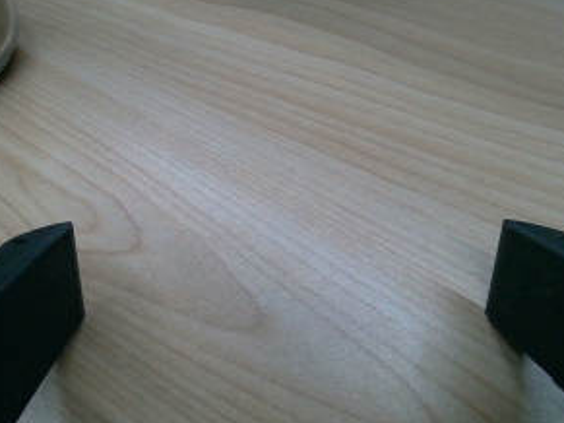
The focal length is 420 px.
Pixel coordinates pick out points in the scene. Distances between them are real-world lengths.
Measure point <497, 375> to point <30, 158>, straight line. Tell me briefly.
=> roughly 0.169 meters
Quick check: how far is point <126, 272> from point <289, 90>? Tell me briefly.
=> It's about 0.106 meters.
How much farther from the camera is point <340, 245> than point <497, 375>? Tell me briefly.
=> Roughly 0.021 meters.
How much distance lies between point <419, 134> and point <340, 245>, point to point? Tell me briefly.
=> 0.065 meters or so.
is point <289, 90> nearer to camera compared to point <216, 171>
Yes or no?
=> no
